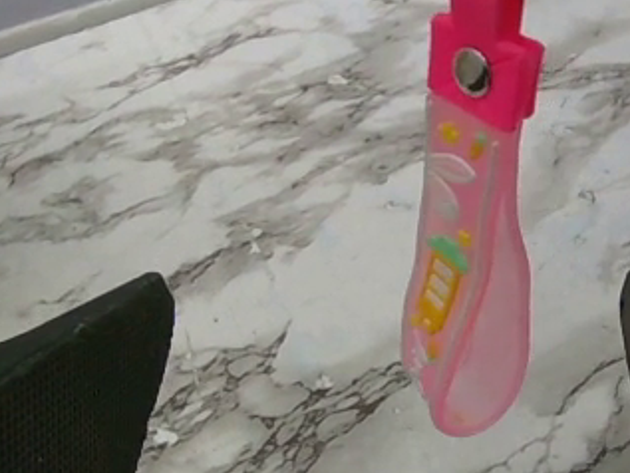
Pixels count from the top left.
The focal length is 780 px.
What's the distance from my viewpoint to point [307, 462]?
approximately 25.7 centimeters
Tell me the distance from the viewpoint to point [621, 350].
approximately 25.7 centimeters
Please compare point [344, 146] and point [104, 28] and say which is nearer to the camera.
point [344, 146]
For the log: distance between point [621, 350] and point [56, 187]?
approximately 26.6 centimeters
